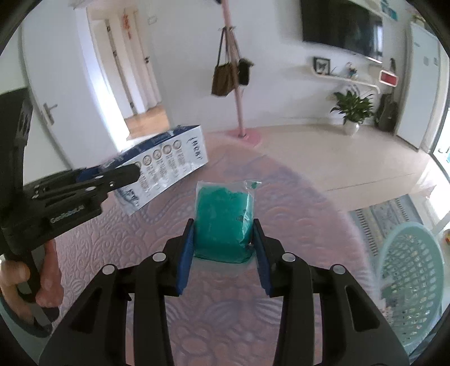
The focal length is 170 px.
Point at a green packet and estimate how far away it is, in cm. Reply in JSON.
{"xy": [224, 207], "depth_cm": 11.4}
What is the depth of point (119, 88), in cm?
221.6
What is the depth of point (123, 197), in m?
0.157
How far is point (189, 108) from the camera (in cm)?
153.3
